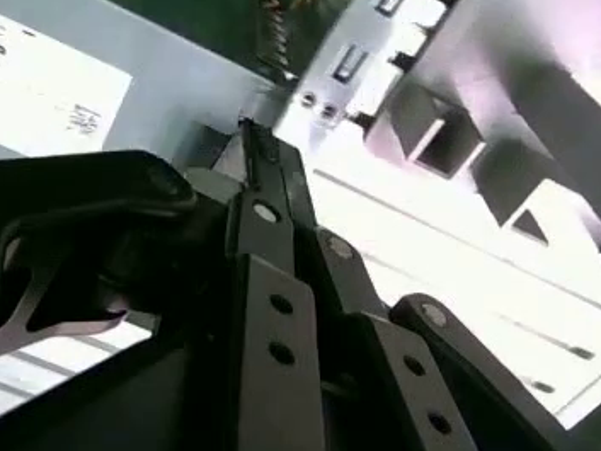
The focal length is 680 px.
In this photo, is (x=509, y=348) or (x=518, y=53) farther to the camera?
(x=509, y=348)

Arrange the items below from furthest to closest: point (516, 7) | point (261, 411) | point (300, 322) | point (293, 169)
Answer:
1. point (516, 7)
2. point (293, 169)
3. point (300, 322)
4. point (261, 411)

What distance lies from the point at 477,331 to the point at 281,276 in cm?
40.8

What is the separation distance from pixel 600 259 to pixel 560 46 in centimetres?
15.0

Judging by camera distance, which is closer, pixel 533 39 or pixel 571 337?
pixel 533 39

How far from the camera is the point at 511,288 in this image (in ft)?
1.533

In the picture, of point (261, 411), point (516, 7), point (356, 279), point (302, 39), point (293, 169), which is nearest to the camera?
point (261, 411)

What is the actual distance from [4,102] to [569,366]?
442 millimetres

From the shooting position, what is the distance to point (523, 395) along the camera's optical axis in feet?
0.375

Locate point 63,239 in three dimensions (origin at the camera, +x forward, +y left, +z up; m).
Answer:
(0.098, 0.036, -0.002)

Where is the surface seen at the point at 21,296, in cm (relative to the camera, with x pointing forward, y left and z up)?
(9.6, 4.1, -1.1)

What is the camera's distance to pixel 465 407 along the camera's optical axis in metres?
0.113

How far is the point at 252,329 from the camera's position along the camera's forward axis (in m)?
0.088

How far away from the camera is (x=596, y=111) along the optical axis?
0.335m

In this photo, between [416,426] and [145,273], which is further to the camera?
[145,273]

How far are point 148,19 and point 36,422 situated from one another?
15.4 centimetres

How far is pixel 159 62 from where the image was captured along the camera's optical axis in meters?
0.203

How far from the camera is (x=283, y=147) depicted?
164mm

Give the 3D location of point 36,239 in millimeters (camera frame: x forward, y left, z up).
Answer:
(93, 38, -2)

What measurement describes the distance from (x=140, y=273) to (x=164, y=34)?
10.9 cm

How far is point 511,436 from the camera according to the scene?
0.352 feet

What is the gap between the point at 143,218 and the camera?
109 millimetres

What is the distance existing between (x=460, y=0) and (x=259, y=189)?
254 millimetres
